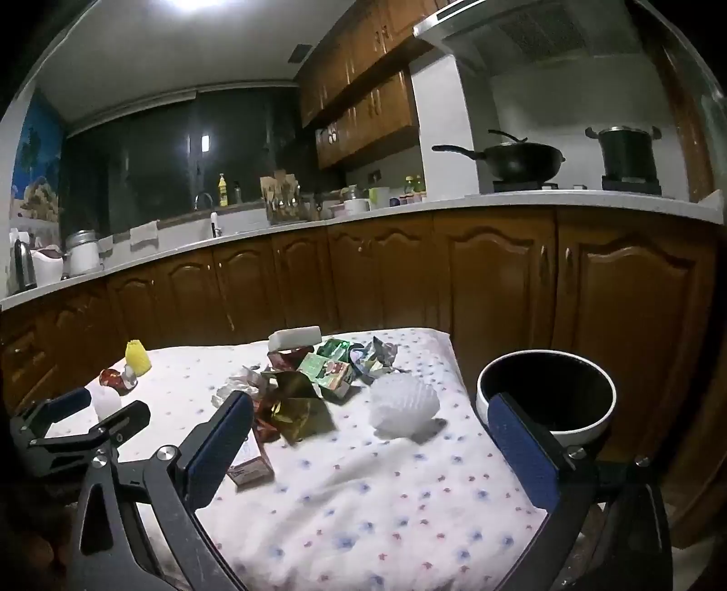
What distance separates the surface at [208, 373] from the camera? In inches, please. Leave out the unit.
19.4
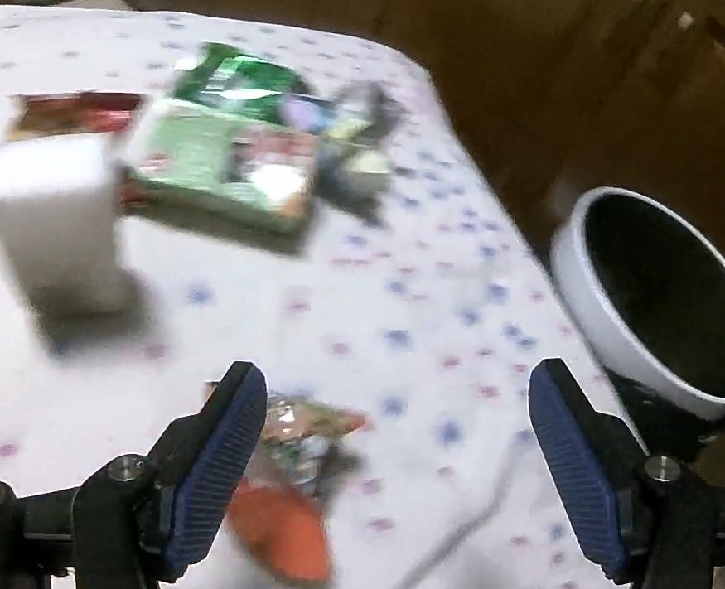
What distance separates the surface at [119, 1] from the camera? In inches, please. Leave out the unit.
48.1
